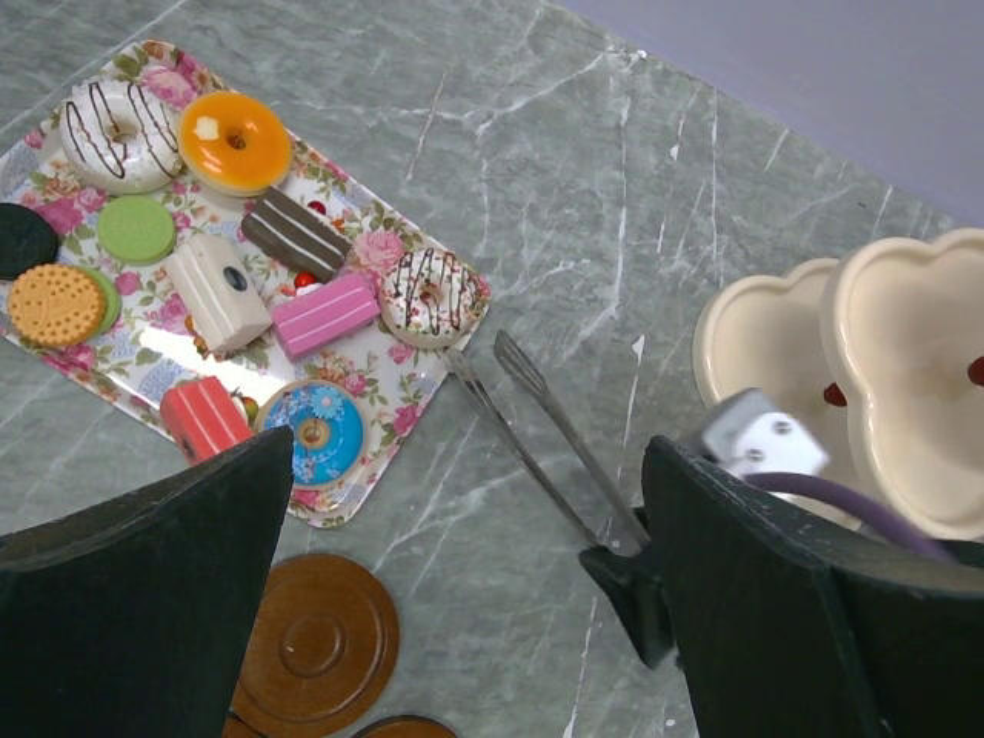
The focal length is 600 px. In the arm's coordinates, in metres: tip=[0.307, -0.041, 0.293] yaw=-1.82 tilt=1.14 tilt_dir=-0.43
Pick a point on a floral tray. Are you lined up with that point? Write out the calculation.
Floral tray: pixel (148, 354)
Going straight down, the gripper lands at: (335, 482)
Error right in the picture ≈ -0.118 m
Error up in the picture ≈ 0.076 m
Picture right, in the arm's axes = (cos(yaw), sin(yaw)) = (cos(-1.82), sin(-1.82)) = (-0.247, -0.969)
Picture up, in the arm's axes = (-sin(yaw), cos(yaw)) = (0.969, -0.247)
Move = error right * picture right + error up * picture up = -0.118 * (-0.247, -0.969) + 0.076 * (0.969, -0.247) = (0.103, 0.096) m
Goal = tip + move = (0.307, -0.041) + (0.103, 0.096) = (0.410, 0.055) m
Distance to move = sqrt(0.103^2 + 0.096^2) = 0.141 m
Lined up (within 0.02 m)? 0.141 >= 0.02, so no
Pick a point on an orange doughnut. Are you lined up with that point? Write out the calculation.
Orange doughnut: pixel (234, 142)
Going straight down, the gripper lands at: (335, 482)
Error right in the picture ≈ -0.081 m
Error up in the picture ≈ 0.214 m
Picture right, in the arm's axes = (cos(yaw), sin(yaw)) = (cos(-1.82), sin(-1.82)) = (-0.247, -0.969)
Picture up, in the arm's axes = (-sin(yaw), cos(yaw)) = (0.969, -0.247)
Move = error right * picture right + error up * picture up = -0.081 * (-0.247, -0.969) + 0.214 * (0.969, -0.247) = (0.227, 0.026) m
Goal = tip + move = (0.307, -0.041) + (0.227, 0.026) = (0.534, -0.015) m
Distance to move = sqrt(0.227^2 + 0.026^2) = 0.228 m
Lined up (within 0.02 m)? 0.228 >= 0.02, so no
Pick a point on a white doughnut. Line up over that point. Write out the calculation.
White doughnut: pixel (114, 126)
Going straight down, the gripper lands at: (335, 482)
Error right in the picture ≈ -0.149 m
Error up in the picture ≈ 0.209 m
Picture right, in the arm's axes = (cos(yaw), sin(yaw)) = (cos(-1.82), sin(-1.82)) = (-0.247, -0.969)
Picture up, in the arm's axes = (-sin(yaw), cos(yaw)) = (0.969, -0.247)
Move = error right * picture right + error up * picture up = -0.149 * (-0.247, -0.969) + 0.209 * (0.969, -0.247) = (0.239, 0.093) m
Goal = tip + move = (0.307, -0.041) + (0.239, 0.093) = (0.546, 0.052) m
Distance to move = sqrt(0.239^2 + 0.093^2) = 0.256 m
Lined up to begin with (within 0.02 m)? 0.256 >= 0.02, so no
